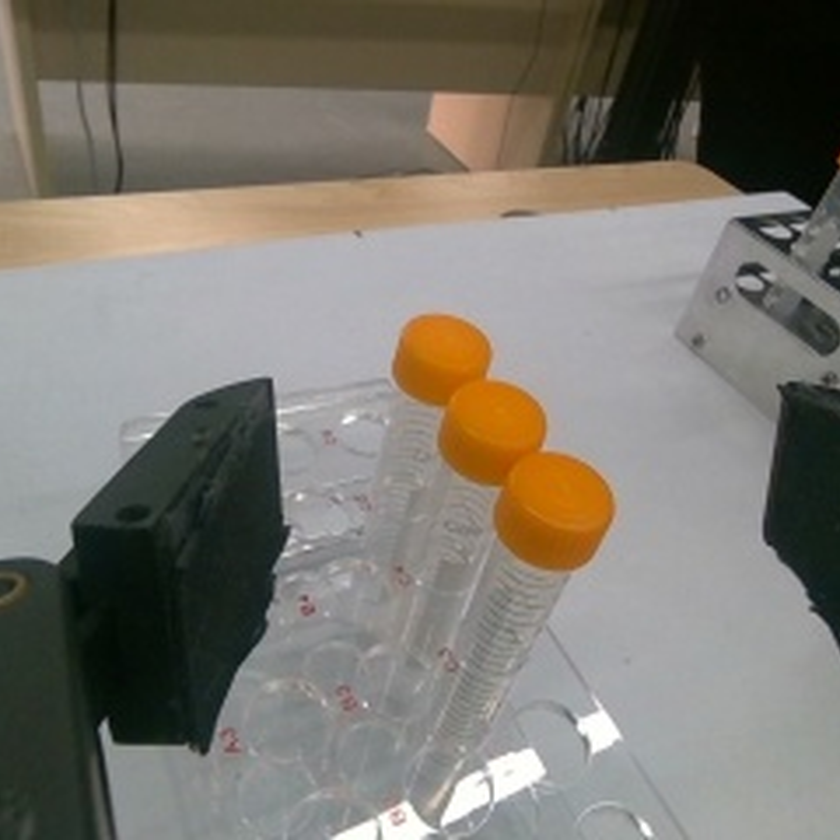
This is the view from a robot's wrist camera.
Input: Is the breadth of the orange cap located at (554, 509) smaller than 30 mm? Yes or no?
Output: Yes.
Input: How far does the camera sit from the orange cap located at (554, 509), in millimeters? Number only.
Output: 136
